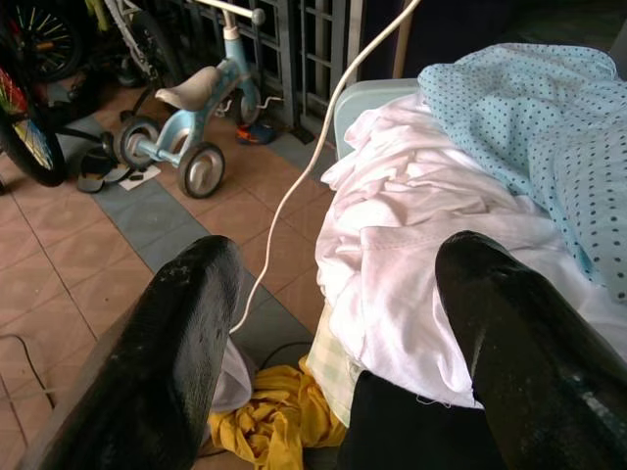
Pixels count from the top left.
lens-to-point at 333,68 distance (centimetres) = 114.0
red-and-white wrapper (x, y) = No red-and-white wrapper visible.
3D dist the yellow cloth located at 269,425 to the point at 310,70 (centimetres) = 101.2
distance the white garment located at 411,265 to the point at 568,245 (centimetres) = 8.7
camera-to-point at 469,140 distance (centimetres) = 29.8
